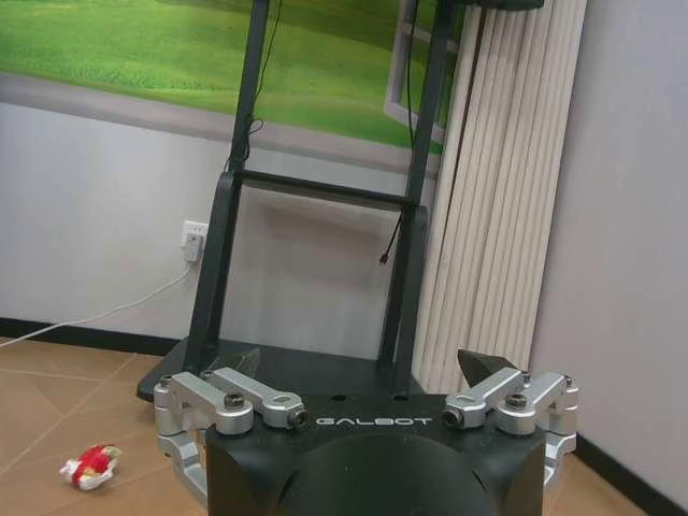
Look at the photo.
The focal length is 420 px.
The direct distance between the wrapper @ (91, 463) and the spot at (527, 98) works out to 138 centimetres.
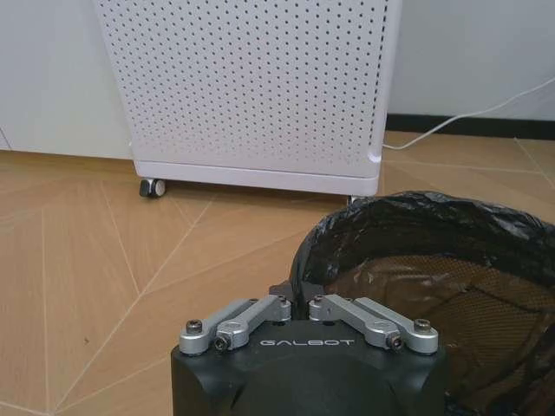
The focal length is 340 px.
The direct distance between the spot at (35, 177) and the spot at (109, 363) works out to 73 centimetres.
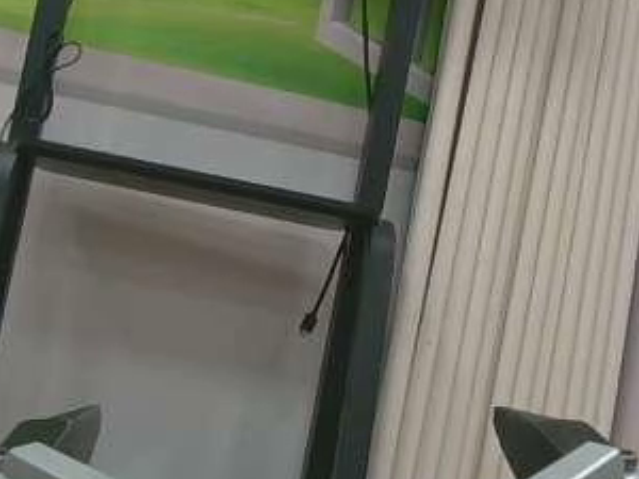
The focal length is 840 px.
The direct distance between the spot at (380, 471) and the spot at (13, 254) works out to 63 centimetres.
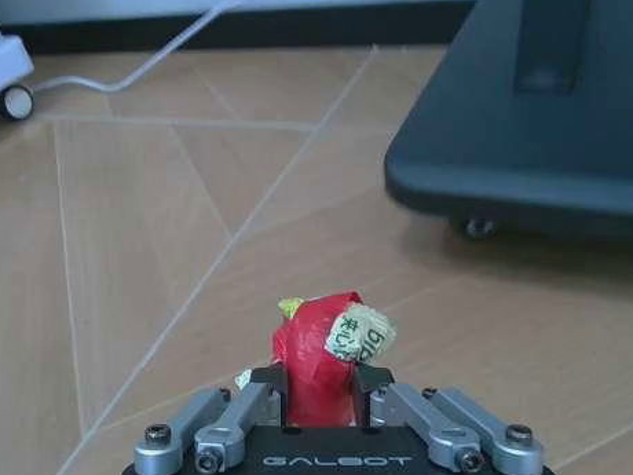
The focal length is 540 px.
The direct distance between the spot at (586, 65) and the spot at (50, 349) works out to 46 centimetres.
